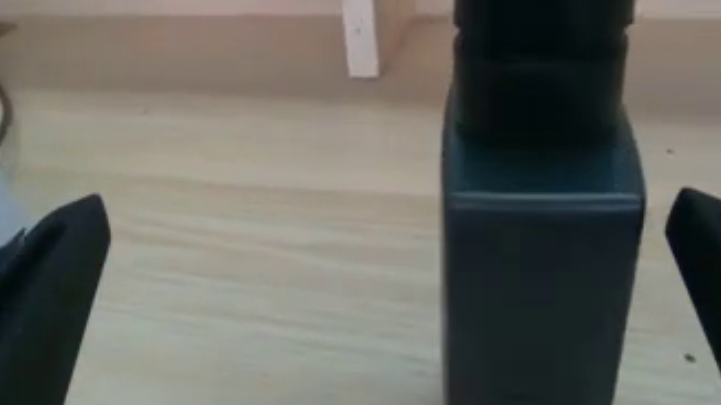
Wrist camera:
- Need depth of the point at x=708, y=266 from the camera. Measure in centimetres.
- 11.3 centimetres
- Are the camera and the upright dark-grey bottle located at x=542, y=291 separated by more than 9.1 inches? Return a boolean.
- False
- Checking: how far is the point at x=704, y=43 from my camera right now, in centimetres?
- 41.3 centimetres
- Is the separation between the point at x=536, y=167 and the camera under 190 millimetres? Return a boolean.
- True
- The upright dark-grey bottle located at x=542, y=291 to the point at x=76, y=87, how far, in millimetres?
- 408 millimetres
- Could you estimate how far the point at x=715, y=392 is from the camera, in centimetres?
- 20.8 centimetres
